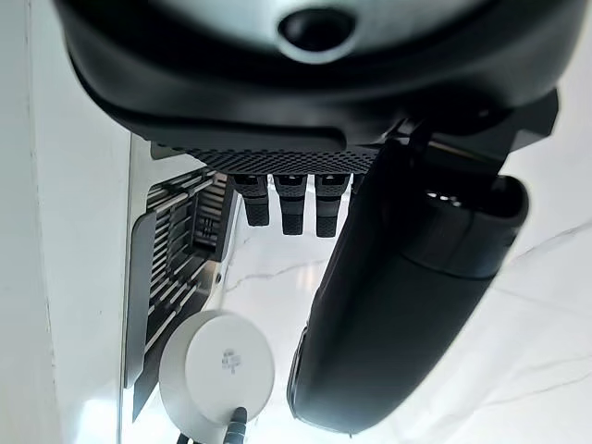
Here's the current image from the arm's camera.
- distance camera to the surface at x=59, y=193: 5.8 in
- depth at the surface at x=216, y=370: 14.5 in
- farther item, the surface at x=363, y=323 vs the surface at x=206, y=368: the surface at x=206, y=368
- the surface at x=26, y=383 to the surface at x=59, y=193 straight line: 6.0 in
